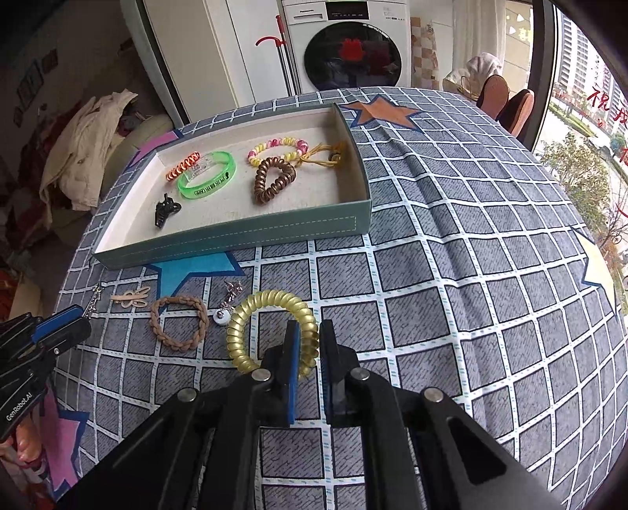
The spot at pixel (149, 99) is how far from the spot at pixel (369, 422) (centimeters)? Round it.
144 centimetres

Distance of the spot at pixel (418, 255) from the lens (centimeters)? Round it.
16 centimetres

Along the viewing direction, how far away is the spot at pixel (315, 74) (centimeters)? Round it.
93 centimetres

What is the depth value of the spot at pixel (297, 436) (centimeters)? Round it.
12 centimetres

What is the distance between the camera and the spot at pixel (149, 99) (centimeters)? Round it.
81 centimetres

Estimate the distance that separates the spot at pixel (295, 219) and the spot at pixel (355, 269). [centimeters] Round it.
6 centimetres

